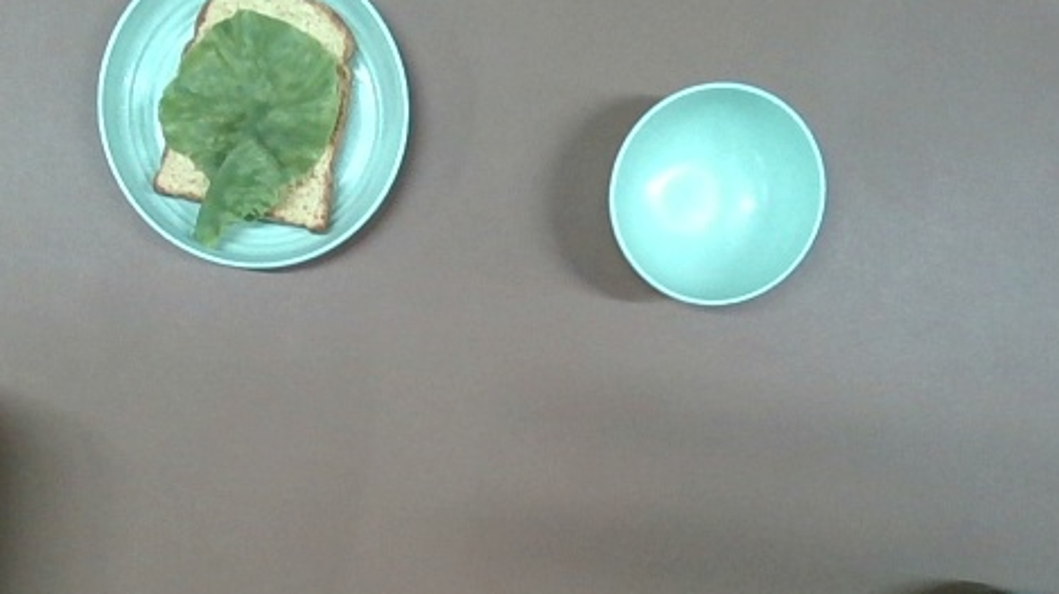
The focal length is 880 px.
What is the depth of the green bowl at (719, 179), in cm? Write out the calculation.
Actual span ≈ 13.5 cm
Edge pixels: (718, 84), (718, 303)
Span in pixels = 303 - 84 = 219 px
Depth = focal length × actual span / span in pixels = 880 × 13.5 / 219 = 54.2 cm
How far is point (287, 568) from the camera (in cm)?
63.4
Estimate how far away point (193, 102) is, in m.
0.552
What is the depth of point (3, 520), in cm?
62.7
